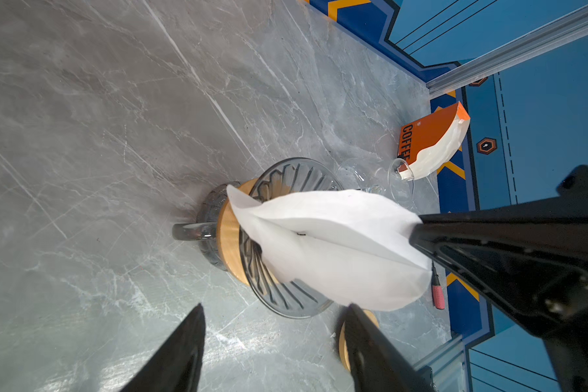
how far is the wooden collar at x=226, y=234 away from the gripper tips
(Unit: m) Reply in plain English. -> The distance separating the wooden collar at x=226, y=234 from the fingertips is 0.11 meters.
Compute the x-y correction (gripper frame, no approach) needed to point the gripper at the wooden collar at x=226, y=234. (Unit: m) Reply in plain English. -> The sideways and vertical offset from the gripper's axis to the wooden collar at x=226, y=234 is 0.04 meters left and 0.03 meters down.
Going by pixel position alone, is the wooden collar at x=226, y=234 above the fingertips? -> Yes.
